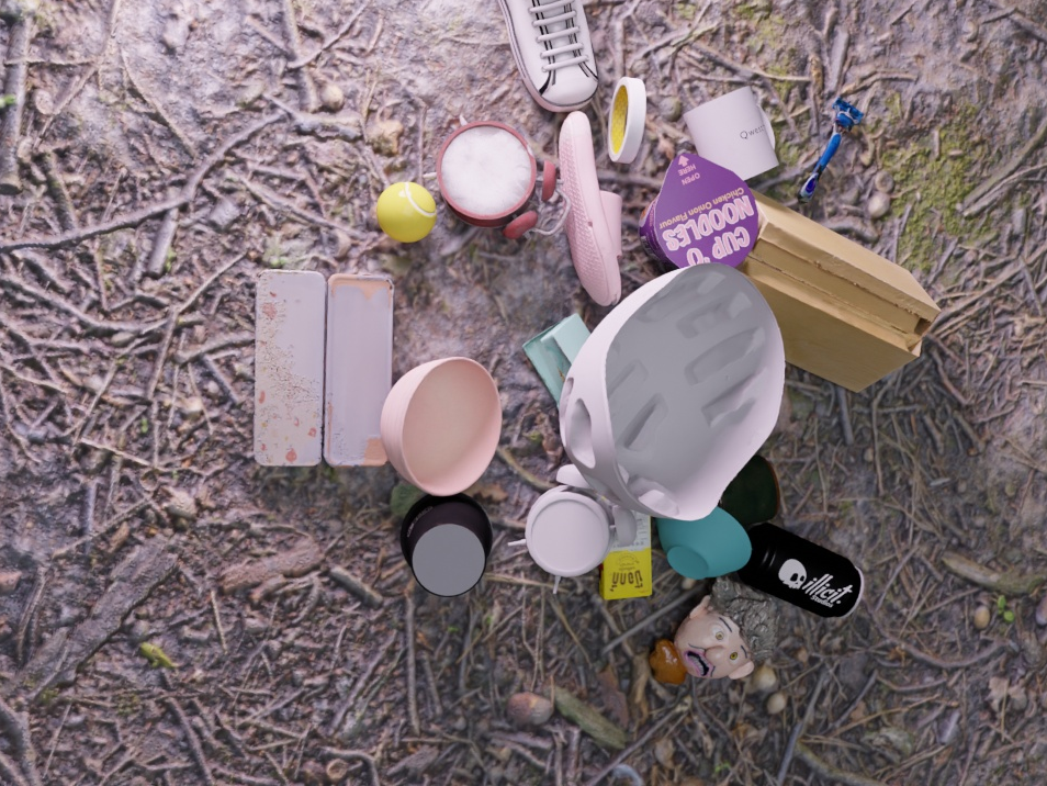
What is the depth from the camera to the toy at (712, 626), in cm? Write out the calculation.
Edge pixels: (655, 644), (777, 644)
True size across the view ≈ 14.8 cm
Apparent size = 777 - 655 = 122 px
Focal length ≈ 1010 px
Depth = focal length · true size / apparent size = 1010 · 14.8 / 122 = 122.5 cm
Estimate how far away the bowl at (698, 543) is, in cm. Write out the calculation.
Edge pixels: (665, 554), (749, 536)
True size across the view ≈ 10.1 cm
Apparent size = √((749 - 665)² + (554 - 536)²) = 86 px
Depth = focal length · true size / apparent size = 1010 · 10.1 / 86 = 118.6 cm
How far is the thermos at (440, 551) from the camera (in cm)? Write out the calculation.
Edge pixels: (447, 496), (447, 597)
True size across the view ≈ 10.7 cm
Apparent size = 597 - 496 = 101 px
Depth = focal length · true size / apparent size = 1010 · 10.7 / 101 = 107.0 cm
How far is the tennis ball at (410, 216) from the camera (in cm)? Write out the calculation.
Edge pixels: (406, 181), (406, 243)
True size across the view ≈ 6.7 cm
Apparent size = 243 - 181 = 62 px
Depth = focal length · true size / apparent size = 1010 · 6.7 / 62 = 109.1 cm
